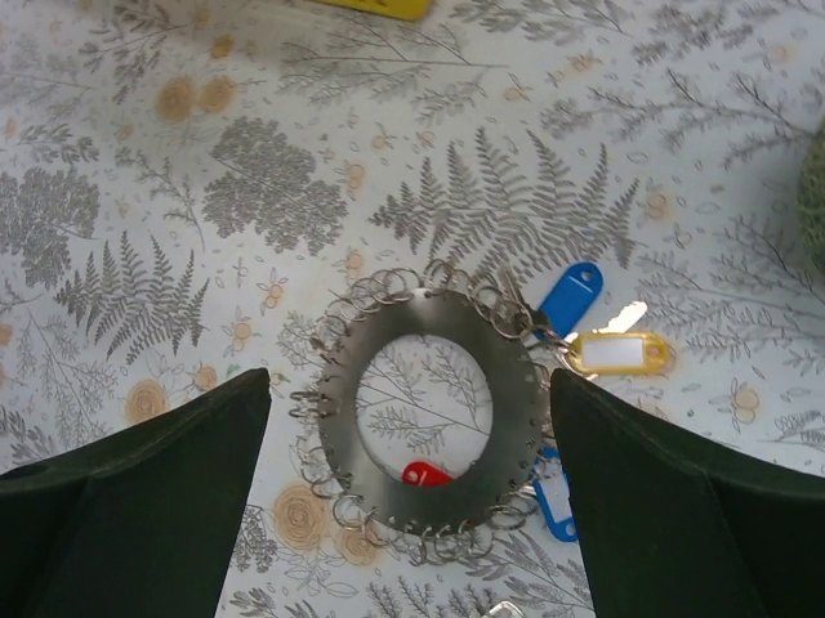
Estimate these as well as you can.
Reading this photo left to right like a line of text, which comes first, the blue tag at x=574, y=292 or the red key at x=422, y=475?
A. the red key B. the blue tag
A
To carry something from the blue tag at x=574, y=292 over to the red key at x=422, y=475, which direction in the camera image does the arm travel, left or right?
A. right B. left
B
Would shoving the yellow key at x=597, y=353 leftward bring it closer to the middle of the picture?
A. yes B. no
A
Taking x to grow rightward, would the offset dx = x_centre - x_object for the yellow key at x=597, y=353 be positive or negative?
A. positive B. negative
B
